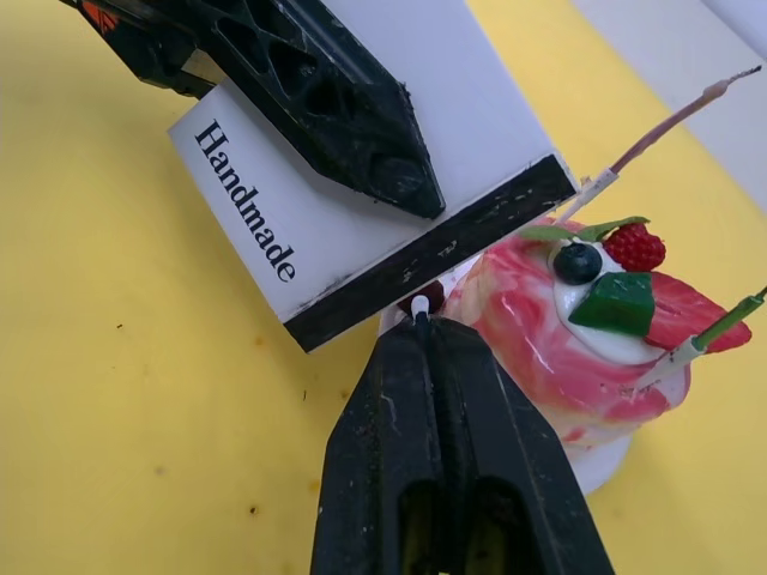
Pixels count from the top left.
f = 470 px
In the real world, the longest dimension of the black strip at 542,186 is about 7.9 cm.
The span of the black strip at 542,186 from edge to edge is 1.0 cm.
